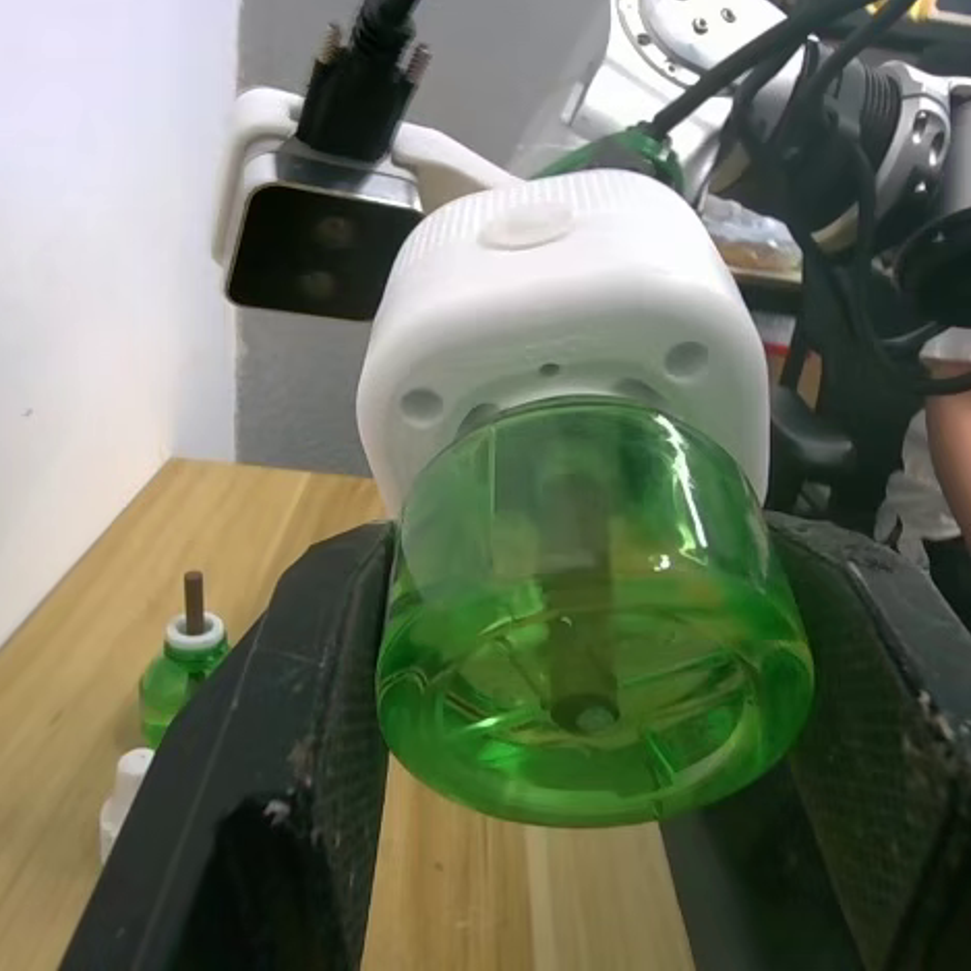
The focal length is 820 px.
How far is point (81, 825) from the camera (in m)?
0.285
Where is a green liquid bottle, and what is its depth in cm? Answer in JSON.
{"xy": [595, 665], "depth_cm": 7.2}
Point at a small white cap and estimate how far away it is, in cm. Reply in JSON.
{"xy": [174, 634], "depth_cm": 31.8}
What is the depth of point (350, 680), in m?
0.069
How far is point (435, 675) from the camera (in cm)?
7.2
